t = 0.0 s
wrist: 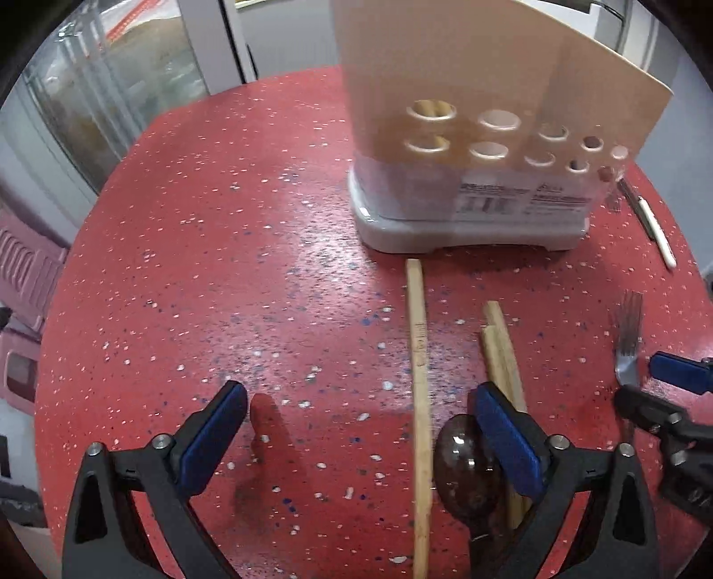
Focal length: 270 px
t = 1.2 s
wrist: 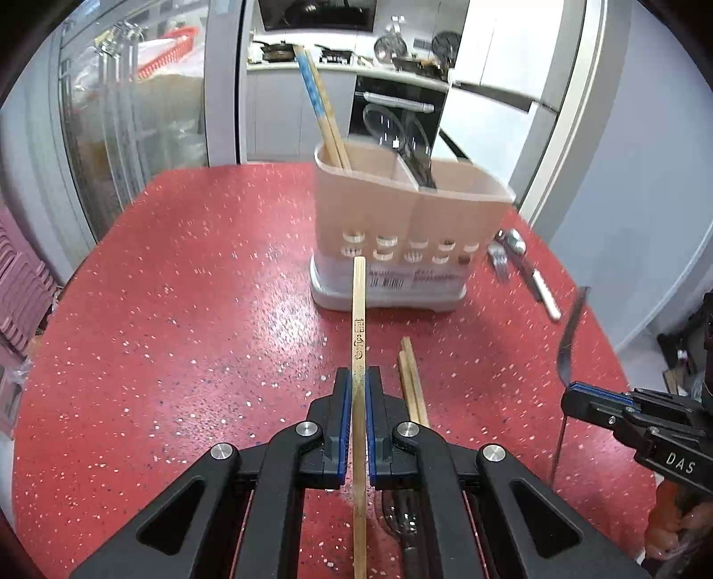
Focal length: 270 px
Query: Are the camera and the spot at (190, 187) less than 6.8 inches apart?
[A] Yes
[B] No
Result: [B] No
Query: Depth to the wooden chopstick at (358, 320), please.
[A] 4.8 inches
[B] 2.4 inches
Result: [A] 4.8 inches
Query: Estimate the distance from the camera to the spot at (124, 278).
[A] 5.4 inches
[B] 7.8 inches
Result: [B] 7.8 inches
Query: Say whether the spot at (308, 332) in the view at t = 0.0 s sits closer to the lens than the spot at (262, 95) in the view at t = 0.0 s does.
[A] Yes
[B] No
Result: [A] Yes
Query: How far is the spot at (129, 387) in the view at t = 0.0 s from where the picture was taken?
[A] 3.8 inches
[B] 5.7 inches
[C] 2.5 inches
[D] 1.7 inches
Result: [B] 5.7 inches
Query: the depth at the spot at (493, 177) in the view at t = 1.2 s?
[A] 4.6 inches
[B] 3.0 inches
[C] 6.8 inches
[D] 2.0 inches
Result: [C] 6.8 inches
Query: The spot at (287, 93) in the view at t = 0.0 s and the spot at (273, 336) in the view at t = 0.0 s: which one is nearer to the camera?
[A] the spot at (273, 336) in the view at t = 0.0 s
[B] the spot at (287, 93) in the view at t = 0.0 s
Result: [A] the spot at (273, 336) in the view at t = 0.0 s
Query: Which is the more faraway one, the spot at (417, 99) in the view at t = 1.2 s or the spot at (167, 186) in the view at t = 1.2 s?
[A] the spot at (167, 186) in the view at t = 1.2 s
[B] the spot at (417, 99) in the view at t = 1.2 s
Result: [B] the spot at (417, 99) in the view at t = 1.2 s
